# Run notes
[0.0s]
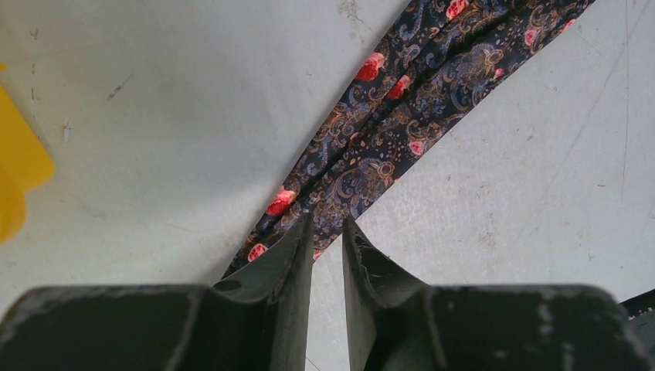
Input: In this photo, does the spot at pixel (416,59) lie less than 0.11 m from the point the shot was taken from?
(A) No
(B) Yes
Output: A
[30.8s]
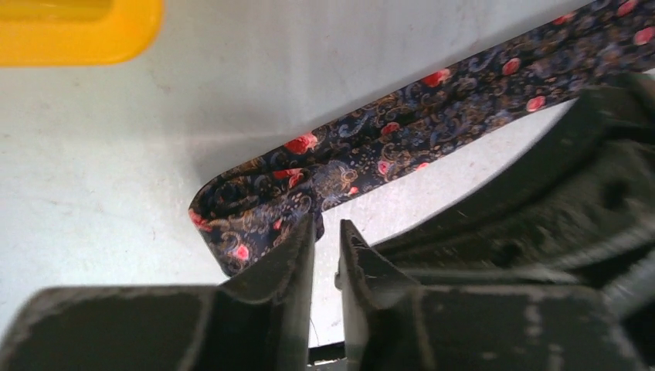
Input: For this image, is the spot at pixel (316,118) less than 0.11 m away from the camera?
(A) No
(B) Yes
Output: A
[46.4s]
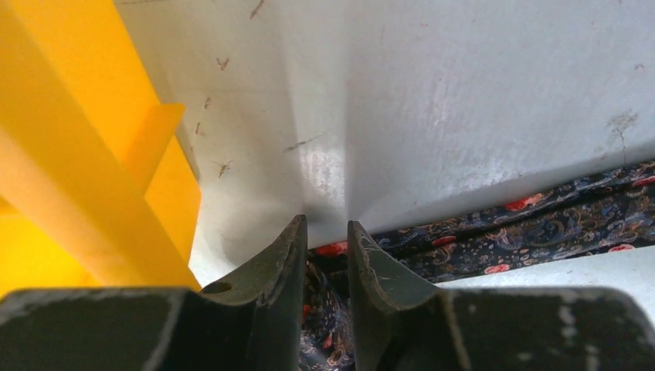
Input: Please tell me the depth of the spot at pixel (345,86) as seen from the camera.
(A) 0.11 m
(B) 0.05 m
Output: A
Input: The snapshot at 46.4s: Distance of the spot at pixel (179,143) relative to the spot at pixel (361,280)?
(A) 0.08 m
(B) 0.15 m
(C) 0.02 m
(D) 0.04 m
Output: A
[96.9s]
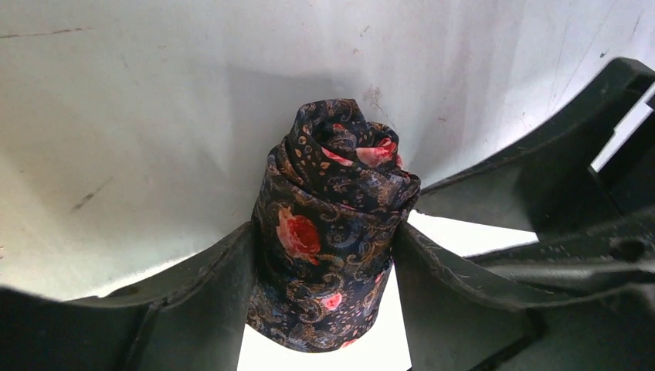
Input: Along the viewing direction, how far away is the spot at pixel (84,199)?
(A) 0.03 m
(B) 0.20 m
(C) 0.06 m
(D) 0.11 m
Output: D
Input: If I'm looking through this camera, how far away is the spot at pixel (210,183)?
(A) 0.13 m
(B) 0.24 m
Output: A
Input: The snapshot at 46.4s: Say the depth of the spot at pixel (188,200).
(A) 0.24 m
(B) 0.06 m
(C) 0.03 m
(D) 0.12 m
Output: D
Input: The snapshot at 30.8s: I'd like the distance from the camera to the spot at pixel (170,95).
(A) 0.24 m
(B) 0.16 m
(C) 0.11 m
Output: B
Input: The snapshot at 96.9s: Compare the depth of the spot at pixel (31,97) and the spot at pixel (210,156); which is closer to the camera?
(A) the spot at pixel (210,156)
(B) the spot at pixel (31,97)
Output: B
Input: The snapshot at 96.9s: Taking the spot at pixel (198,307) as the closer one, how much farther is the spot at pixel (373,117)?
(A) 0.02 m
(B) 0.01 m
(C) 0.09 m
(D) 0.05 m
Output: C
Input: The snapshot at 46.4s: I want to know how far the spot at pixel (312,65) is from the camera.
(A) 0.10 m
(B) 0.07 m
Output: A
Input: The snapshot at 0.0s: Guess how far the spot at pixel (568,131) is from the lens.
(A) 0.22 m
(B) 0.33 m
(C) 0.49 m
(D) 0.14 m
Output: A
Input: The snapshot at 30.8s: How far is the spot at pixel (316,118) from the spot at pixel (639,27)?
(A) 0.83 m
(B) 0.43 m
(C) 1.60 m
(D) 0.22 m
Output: D
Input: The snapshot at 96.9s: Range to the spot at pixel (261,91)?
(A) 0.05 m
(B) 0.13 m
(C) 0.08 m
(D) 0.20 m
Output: B
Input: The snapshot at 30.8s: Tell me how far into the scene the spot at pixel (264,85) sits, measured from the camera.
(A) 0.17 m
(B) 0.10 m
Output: A
